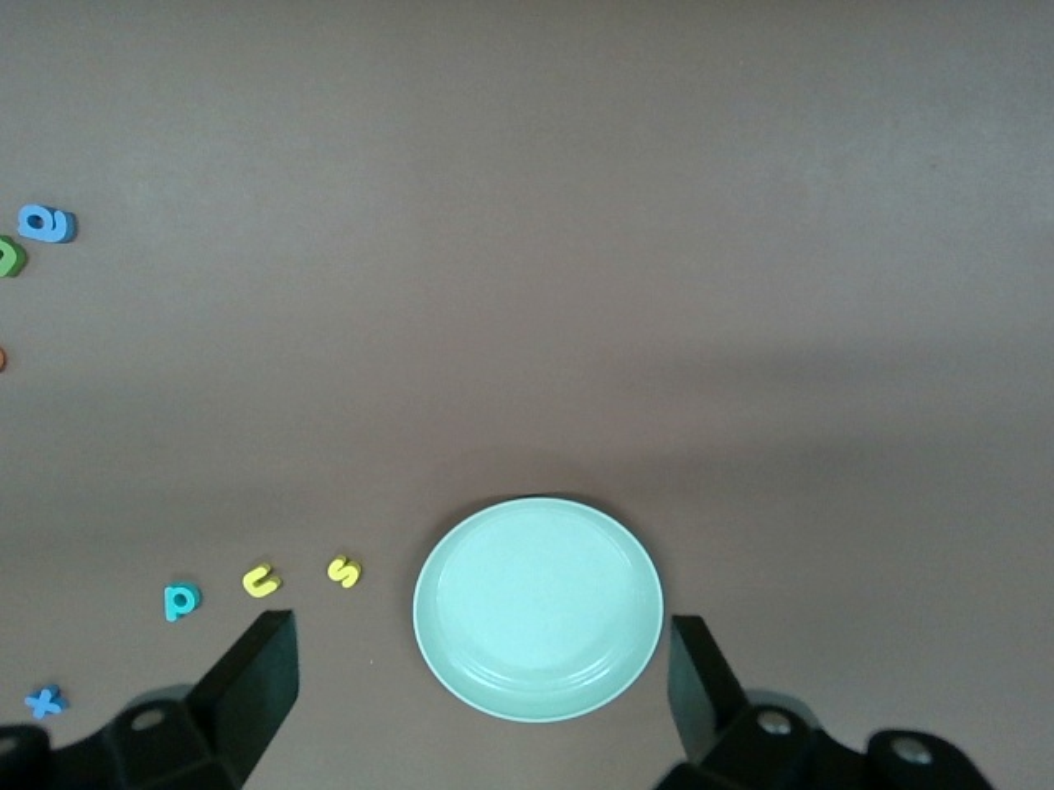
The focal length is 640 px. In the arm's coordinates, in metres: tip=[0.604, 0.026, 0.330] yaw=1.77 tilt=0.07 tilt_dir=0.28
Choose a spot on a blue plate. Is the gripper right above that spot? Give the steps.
Blue plate: at (539, 593)
Where the gripper would land: (509, 394)
Error right in the image ≈ 0.022 m
Error up in the image ≈ -0.166 m
Image right, in the arm's axes = (cos(yaw), sin(yaw)) = (cos(1.77), sin(1.77)) = (-0.198, 0.980)
Image up, in the arm's axes = (-sin(yaw), cos(yaw)) = (-0.980, -0.198)
Move = error right · image right + error up · image up = 0.022 · (-0.198, 0.980) + (-0.166) · (-0.980, -0.198) = (0.158, 0.054) m
Target = tip + move = (0.604, 0.026) + (0.158, 0.054) = (0.762, 0.080) m
Distance to move = √(0.158² + 0.054²) = 0.167 m
Lined up (within 0.02 m)? 0.167 ≥ 0.02, so no
